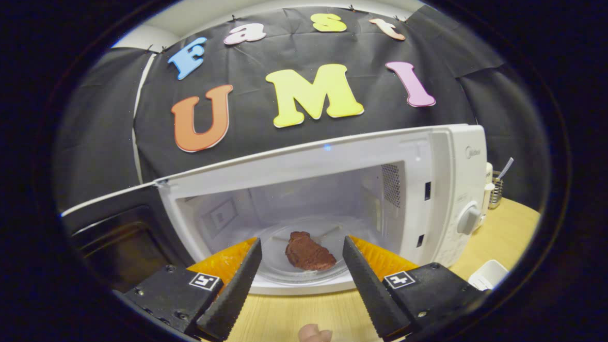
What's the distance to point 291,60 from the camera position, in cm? 58.4 centimeters.
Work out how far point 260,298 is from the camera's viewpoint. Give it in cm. 18.4 centimeters.
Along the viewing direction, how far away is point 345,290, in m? 0.185 meters.
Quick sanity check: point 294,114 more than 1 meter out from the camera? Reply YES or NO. NO.
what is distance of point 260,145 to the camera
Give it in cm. 59.8 centimeters.
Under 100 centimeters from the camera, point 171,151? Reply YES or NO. YES.
